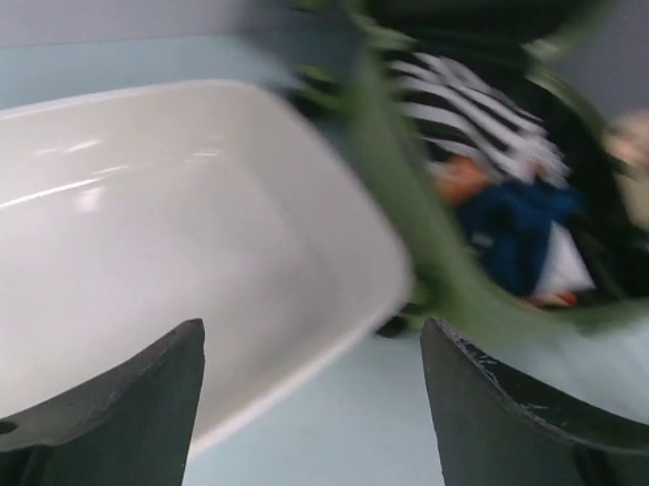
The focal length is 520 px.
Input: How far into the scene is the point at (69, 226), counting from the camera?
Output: 0.426 meters
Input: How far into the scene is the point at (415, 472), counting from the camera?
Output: 0.441 meters
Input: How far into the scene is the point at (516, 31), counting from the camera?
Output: 0.752 meters
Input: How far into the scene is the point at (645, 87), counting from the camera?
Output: 0.795 meters
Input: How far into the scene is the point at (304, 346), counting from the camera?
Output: 0.460 meters
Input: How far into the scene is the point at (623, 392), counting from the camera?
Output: 0.625 meters
